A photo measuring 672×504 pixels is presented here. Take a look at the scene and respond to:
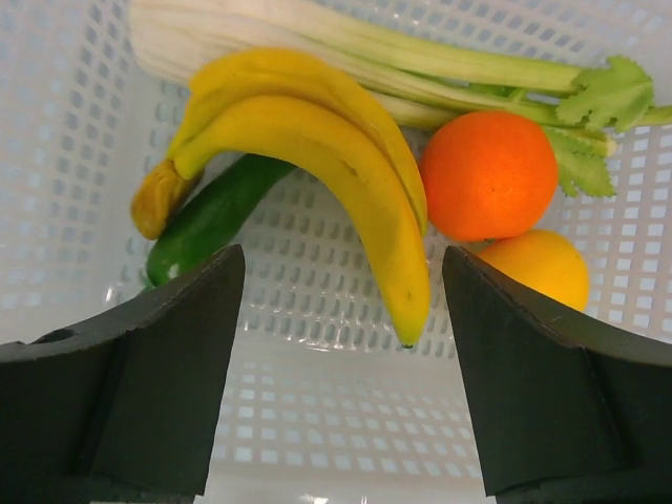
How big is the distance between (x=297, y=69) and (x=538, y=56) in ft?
0.519

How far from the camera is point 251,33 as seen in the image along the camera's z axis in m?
0.219

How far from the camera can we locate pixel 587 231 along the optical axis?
0.255m

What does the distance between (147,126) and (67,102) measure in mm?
53

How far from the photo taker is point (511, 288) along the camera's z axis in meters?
0.100

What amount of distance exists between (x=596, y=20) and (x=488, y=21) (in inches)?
2.35

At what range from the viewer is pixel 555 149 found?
255 millimetres

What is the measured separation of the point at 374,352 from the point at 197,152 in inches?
6.93

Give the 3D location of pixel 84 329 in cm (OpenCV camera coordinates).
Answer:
(-5.0, 2.1, 7.1)

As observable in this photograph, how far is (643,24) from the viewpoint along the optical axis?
0.702 ft

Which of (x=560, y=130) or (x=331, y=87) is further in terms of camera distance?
(x=560, y=130)

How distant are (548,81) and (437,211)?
108mm

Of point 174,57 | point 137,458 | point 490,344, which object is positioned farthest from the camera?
point 174,57

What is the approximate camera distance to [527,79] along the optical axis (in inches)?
9.53

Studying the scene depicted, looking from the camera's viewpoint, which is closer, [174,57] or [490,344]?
[490,344]

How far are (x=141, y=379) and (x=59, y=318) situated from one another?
0.161 meters

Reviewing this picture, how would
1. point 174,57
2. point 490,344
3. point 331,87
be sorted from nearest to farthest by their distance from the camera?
point 490,344 < point 331,87 < point 174,57

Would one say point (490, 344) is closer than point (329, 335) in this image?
Yes

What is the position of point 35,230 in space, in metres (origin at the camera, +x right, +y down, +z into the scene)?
(-0.141, 0.006, 0.171)

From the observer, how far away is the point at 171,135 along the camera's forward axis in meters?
0.235

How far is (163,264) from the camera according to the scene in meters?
0.199

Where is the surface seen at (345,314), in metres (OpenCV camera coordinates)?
(0.003, 0.065, 0.269)

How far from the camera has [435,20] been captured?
221 mm
